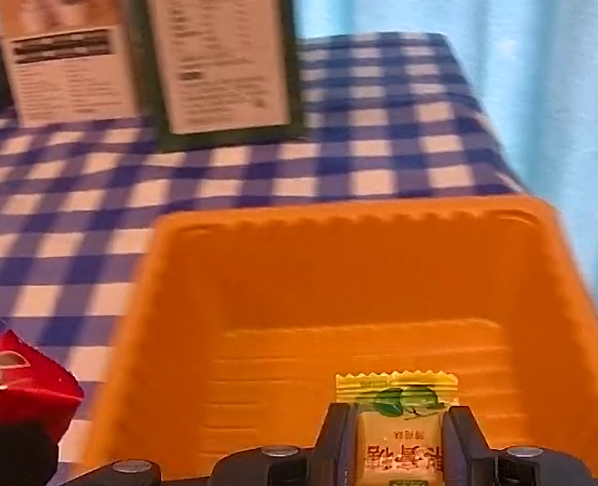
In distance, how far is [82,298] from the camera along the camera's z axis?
0.417 m

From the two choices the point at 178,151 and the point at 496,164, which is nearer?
the point at 496,164

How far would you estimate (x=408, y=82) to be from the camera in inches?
24.71

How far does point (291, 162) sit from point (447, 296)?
20.1 centimetres

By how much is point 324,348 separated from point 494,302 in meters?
0.097

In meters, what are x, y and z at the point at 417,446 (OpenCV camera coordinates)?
(0.023, 0.041, 0.130)

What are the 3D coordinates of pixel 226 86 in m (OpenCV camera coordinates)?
(-0.059, -0.122, 0.521)

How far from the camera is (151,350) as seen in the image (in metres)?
0.304

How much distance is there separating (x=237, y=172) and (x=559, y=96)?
1.569 feet

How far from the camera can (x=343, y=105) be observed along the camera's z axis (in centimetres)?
59.3

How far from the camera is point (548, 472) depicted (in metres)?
0.085

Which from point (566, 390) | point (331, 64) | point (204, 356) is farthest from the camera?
point (331, 64)

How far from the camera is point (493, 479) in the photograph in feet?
0.306

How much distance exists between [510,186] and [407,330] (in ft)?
0.534

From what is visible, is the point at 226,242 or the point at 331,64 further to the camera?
the point at 331,64

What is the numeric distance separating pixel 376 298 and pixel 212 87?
0.245 meters

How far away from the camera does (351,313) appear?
37.1 cm

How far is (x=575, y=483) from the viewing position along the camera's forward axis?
0.080 metres

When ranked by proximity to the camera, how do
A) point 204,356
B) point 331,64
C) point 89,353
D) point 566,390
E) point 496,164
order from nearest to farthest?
point 566,390, point 204,356, point 89,353, point 496,164, point 331,64

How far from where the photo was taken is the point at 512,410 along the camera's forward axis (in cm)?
31.3

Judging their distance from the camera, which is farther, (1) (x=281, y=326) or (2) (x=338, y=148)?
(2) (x=338, y=148)

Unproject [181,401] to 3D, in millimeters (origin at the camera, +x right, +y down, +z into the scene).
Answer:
(-58, 75, 316)

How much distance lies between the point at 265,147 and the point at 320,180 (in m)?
0.075
